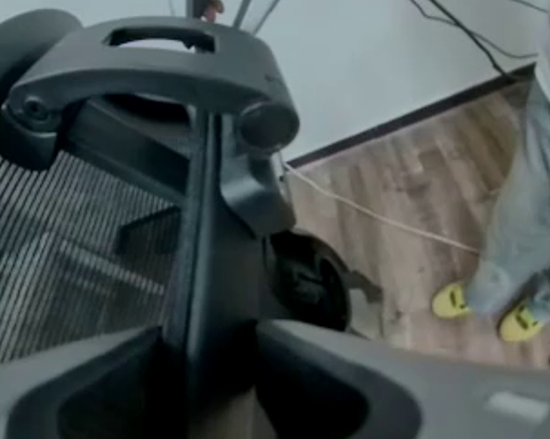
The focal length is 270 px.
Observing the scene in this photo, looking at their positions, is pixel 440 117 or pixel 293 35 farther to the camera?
pixel 440 117

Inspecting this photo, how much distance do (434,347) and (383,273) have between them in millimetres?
301

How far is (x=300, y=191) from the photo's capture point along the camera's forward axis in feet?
4.32

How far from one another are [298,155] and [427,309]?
833 mm

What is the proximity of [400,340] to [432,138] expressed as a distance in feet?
2.58

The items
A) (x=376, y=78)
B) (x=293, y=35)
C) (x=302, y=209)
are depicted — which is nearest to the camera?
(x=293, y=35)

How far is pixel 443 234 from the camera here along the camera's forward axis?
958 millimetres

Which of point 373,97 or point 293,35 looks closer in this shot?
point 293,35

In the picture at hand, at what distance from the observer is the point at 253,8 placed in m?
0.20

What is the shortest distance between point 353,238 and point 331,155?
426 millimetres

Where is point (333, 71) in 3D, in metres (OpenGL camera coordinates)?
(0.241, 0.549, -0.980)

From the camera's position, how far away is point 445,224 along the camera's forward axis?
96.7 centimetres

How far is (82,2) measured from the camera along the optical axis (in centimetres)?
60.3

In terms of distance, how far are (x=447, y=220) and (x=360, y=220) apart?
32.2 centimetres

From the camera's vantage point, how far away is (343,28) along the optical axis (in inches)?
33.08

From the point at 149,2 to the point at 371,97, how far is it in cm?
91.5

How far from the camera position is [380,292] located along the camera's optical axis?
3.229 feet

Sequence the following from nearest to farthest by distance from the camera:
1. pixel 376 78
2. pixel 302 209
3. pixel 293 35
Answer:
pixel 293 35 < pixel 376 78 < pixel 302 209

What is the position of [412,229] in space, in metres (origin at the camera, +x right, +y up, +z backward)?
(0.507, -0.041, -1.016)

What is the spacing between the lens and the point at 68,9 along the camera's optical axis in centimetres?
60.6

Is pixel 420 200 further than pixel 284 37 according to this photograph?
Yes

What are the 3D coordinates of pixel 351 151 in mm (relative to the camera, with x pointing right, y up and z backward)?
(358, 308, -1276)

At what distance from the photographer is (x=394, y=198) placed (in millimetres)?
1093
